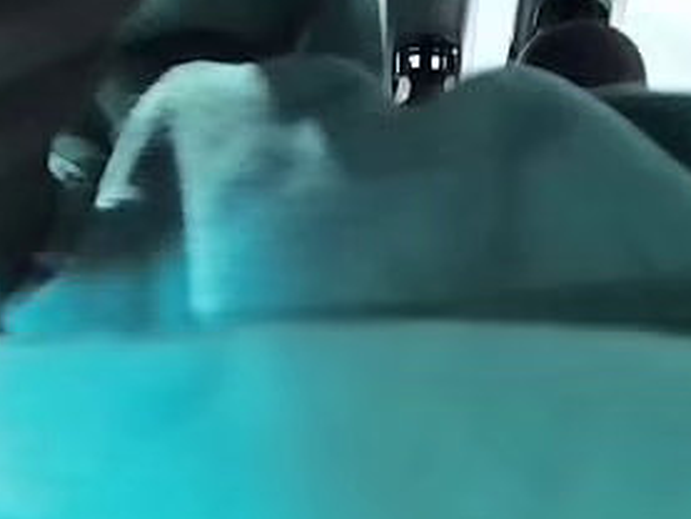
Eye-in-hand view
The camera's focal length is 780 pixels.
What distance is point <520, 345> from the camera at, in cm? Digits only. 7.5
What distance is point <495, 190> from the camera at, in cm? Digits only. 8.6
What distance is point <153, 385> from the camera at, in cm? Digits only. 7.1
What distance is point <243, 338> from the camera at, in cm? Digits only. 7.2
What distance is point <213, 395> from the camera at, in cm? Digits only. 6.9
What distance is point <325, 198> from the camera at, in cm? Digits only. 8.2
